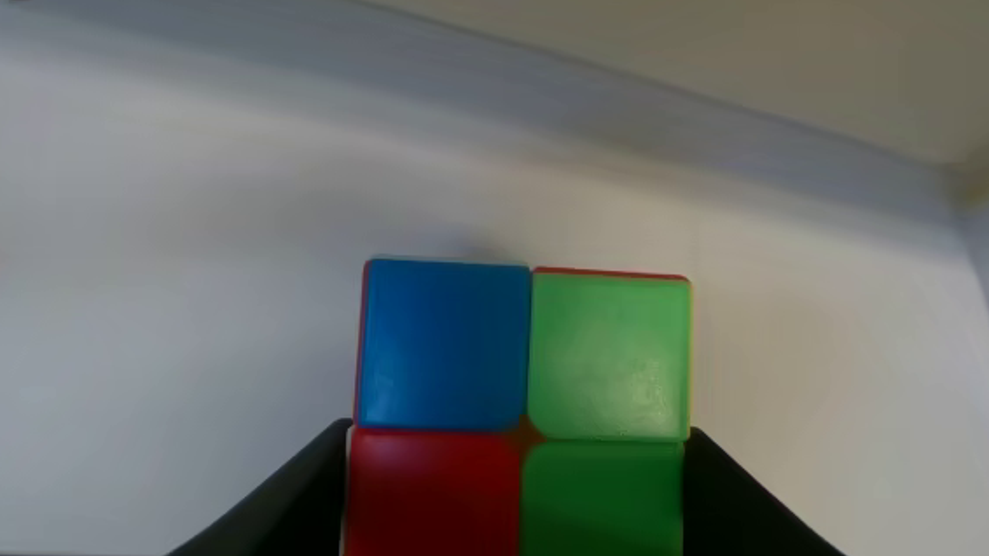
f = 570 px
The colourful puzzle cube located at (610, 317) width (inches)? 1.0 inches or so.
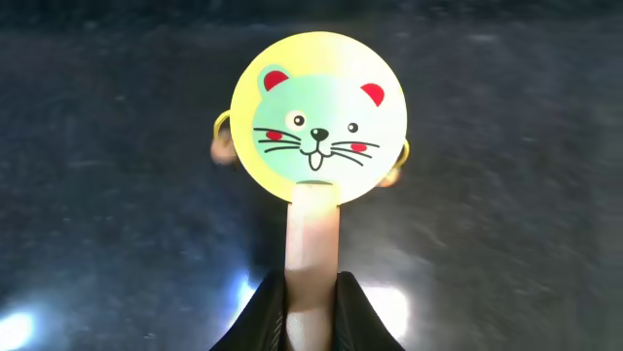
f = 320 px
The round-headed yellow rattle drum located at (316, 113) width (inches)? 1.7 inches or so.
